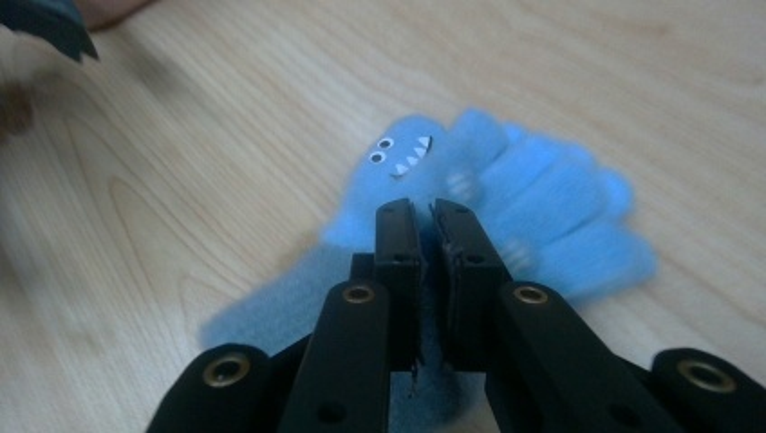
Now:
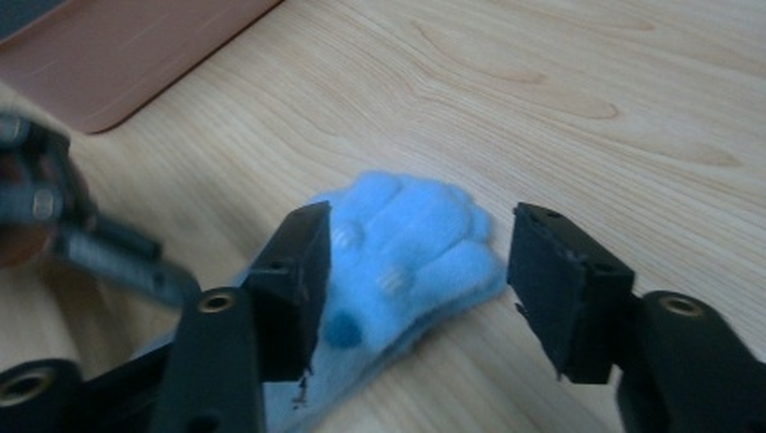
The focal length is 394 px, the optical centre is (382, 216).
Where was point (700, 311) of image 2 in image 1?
on the gripper
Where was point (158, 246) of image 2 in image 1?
moved
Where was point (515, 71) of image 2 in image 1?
[635, 15]
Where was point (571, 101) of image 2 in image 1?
[707, 58]
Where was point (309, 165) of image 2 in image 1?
[383, 101]
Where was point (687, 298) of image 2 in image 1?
on the gripper
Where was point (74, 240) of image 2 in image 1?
moved
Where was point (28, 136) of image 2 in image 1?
moved
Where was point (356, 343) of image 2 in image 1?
hidden
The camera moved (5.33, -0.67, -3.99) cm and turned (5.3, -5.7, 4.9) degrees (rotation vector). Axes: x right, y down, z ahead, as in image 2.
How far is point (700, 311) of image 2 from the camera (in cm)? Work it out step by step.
Same point in image 1: it moves with the camera, so can't triangulate
Depth by eye ≈ 6.6 cm
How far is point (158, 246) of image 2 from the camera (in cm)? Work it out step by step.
Same point in image 1: it moved, so can't triangulate
Depth by eye ≈ 12.0 cm
